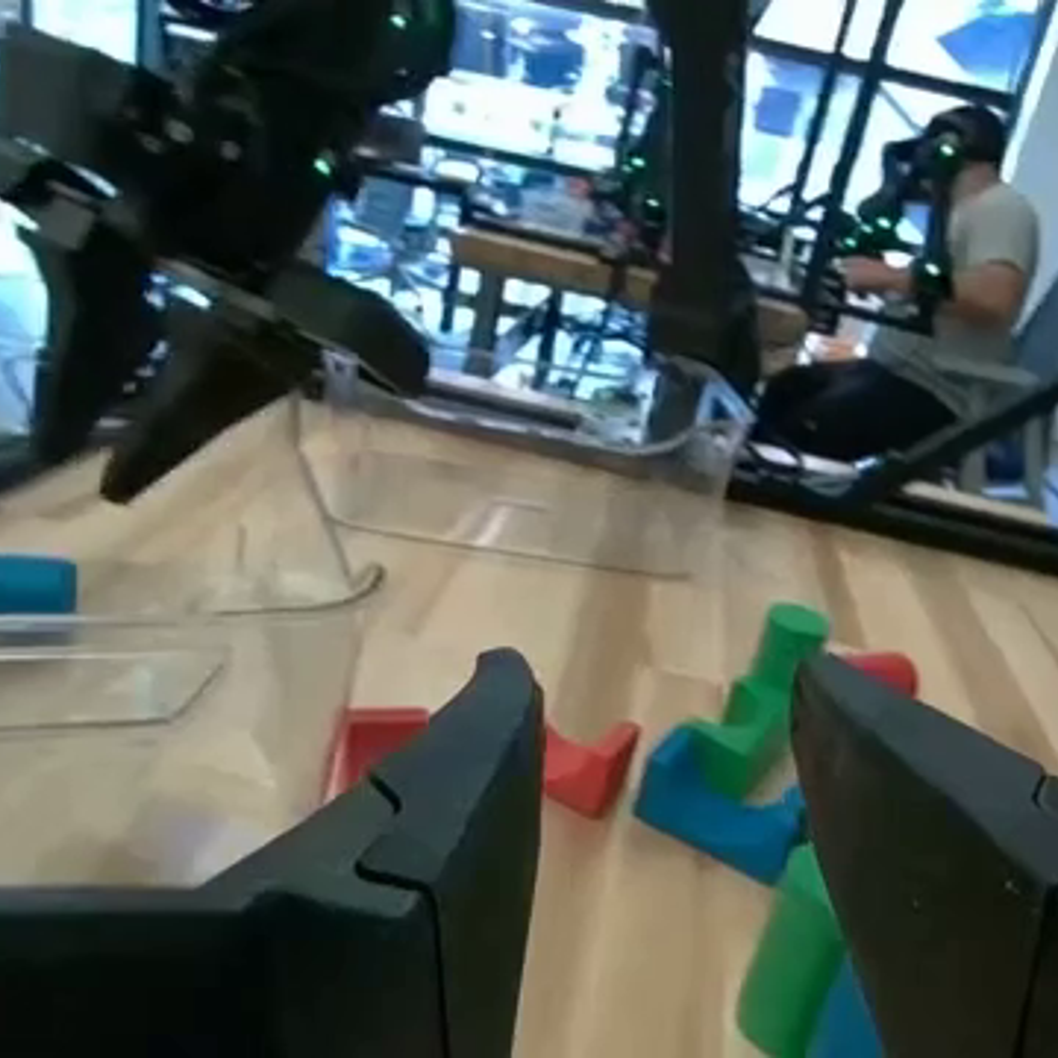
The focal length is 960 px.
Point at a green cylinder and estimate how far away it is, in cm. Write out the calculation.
Position in the image: (800, 944)
Edge pixels: (761, 941), (835, 968)
Size in pixels = sqrt((835 - 761)^2 + (968 - 941)^2) = 79 px
True size ≈ 2.0 cm
Distance from the camera = focal length * true size / size in pixels = 960 * 2.0 / 79 = 24.3 cm
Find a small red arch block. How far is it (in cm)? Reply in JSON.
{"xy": [586, 768], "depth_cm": 32.8}
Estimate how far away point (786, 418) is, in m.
0.772
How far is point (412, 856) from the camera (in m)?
0.062
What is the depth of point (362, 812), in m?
0.068
